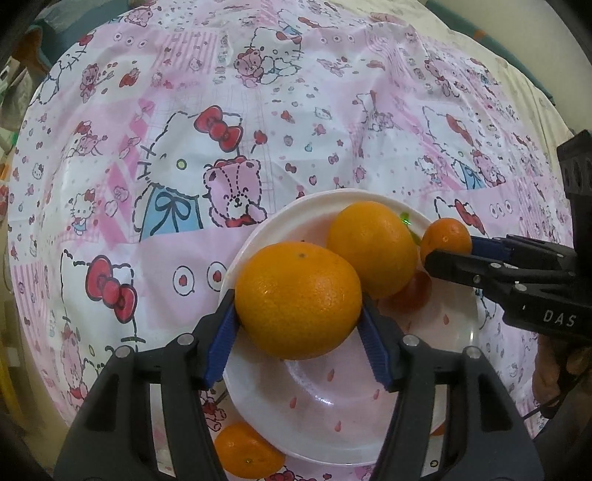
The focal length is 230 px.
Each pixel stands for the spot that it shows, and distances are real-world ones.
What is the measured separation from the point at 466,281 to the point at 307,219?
0.372ft

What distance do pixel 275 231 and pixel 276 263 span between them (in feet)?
0.156

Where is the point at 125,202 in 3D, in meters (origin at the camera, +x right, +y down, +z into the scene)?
(-0.130, -0.027, 0.135)

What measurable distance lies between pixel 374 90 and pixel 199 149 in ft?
0.673

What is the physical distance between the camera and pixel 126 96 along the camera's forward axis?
0.162 meters

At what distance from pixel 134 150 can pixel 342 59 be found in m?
0.292

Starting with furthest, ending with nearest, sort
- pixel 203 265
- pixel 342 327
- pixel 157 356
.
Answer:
1. pixel 203 265
2. pixel 342 327
3. pixel 157 356

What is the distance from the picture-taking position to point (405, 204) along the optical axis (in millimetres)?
170

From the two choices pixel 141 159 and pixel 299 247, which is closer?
pixel 299 247

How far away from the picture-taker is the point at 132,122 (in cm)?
16.1

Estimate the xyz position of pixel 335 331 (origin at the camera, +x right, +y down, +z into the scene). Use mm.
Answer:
(16, 40, 91)

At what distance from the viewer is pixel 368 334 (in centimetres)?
9.0

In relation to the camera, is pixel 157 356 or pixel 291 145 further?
pixel 291 145

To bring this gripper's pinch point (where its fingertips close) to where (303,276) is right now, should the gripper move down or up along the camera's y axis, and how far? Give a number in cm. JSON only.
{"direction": "up", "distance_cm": 1.9}

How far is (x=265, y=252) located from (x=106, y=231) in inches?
4.83

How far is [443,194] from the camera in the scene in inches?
7.57

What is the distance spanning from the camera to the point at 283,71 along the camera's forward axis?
222 millimetres

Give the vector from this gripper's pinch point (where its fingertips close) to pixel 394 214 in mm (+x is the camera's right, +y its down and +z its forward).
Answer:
(61, -49, 3)

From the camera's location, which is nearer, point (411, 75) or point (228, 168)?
point (228, 168)

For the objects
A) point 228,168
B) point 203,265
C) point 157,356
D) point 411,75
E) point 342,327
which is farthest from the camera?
point 411,75

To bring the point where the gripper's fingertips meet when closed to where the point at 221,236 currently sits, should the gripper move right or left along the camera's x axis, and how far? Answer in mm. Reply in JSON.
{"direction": "left", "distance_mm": 50}

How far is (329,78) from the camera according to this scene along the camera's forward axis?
0.718 feet

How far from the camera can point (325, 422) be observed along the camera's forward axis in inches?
4.34

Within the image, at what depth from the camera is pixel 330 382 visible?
0.131 metres

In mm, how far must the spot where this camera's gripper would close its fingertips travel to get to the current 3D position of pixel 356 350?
63

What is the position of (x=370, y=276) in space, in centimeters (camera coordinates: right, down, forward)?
(4.2, 2.3, 12.6)

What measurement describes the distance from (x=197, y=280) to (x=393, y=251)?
0.120m
